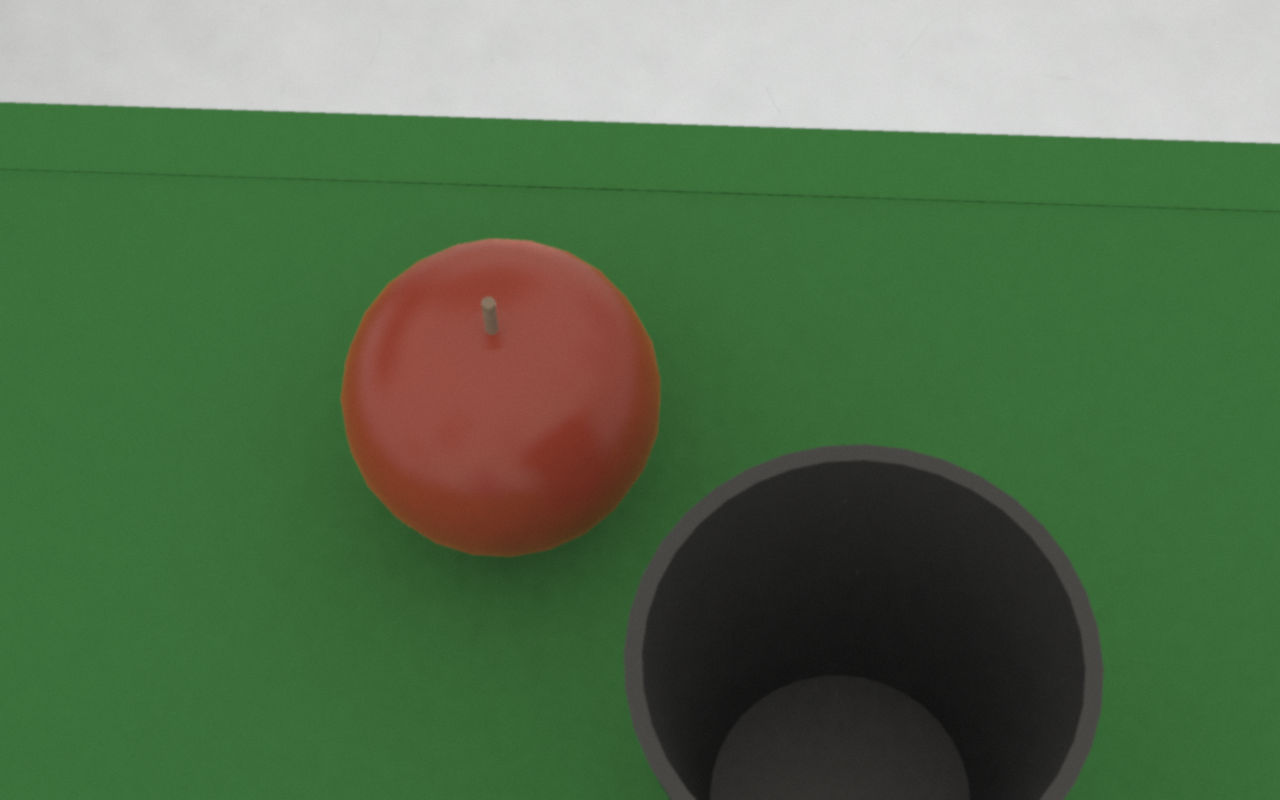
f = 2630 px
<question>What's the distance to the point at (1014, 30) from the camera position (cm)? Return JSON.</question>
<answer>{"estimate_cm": 200.3}</answer>
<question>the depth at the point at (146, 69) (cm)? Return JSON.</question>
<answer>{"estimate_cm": 200.0}</answer>
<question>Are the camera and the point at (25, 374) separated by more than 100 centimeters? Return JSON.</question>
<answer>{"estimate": false}</answer>
